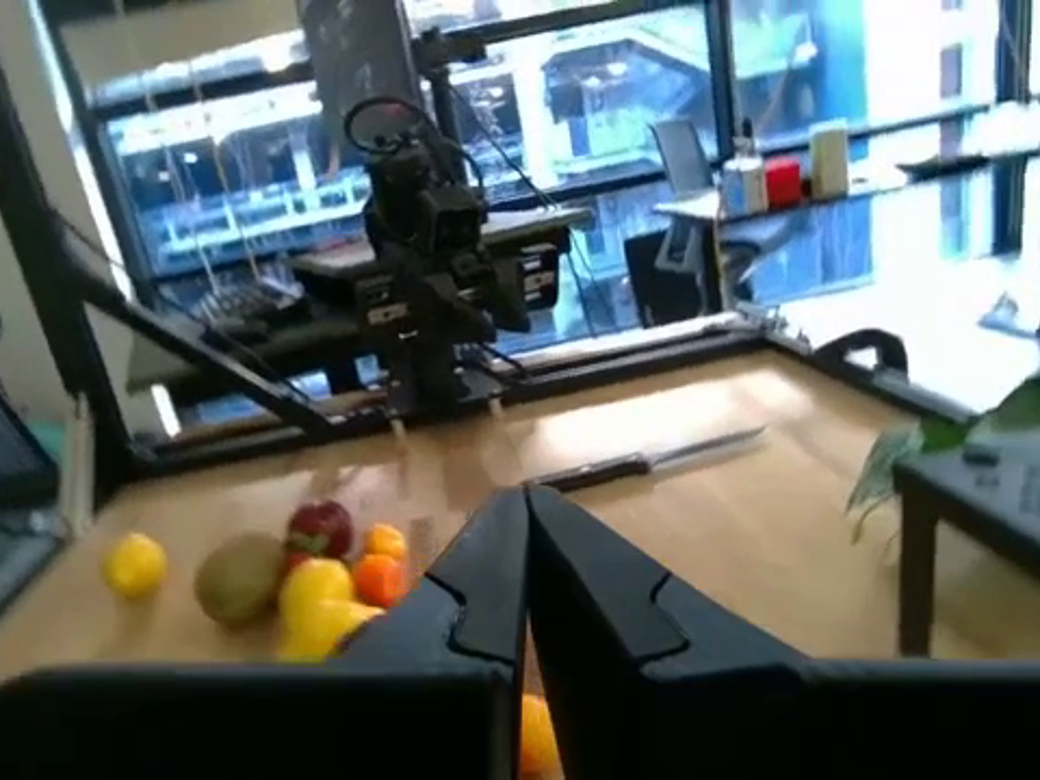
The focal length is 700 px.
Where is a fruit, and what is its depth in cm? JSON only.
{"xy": [239, 573], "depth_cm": 45.0}
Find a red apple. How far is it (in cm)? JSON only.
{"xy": [319, 521], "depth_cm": 49.5}
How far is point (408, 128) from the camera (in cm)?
62.7
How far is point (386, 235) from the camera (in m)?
0.64
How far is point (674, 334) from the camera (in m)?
0.85
